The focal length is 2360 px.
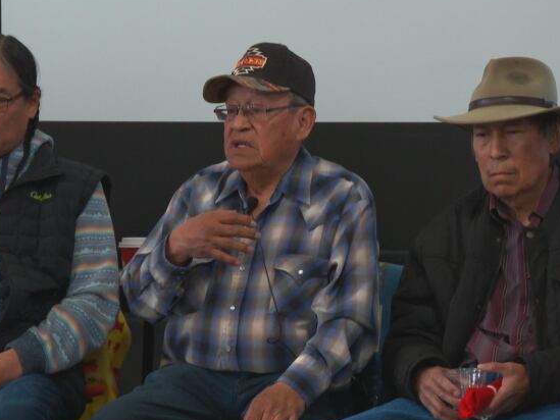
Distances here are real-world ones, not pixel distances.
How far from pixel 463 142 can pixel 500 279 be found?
5.76ft

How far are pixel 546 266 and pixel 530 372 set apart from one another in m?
0.41

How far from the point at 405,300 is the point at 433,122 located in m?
1.66

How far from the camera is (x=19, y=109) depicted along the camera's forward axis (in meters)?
6.18

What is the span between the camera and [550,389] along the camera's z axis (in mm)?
5211

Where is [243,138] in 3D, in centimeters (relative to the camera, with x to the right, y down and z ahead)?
(-9, -18, 604)

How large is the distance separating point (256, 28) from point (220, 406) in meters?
2.09

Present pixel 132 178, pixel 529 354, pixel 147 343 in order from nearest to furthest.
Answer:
pixel 529 354
pixel 147 343
pixel 132 178

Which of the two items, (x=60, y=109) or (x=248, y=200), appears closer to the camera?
(x=248, y=200)

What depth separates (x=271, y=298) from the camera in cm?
583

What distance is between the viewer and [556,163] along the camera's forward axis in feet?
19.1

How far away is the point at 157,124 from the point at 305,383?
2353 millimetres

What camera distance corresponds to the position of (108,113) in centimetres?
776

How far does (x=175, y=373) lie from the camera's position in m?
5.84

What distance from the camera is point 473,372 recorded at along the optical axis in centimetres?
525

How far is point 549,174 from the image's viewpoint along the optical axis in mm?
5786

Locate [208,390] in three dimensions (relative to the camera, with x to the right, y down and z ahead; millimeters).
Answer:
(-175, 443, 5783)

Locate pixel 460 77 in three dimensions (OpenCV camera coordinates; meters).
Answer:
(0.57, -0.41, 7.40)

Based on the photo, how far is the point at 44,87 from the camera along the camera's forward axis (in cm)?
783

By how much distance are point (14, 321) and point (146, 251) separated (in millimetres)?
470

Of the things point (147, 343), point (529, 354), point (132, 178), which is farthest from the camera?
point (132, 178)

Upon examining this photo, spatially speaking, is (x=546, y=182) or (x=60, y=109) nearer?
(x=546, y=182)
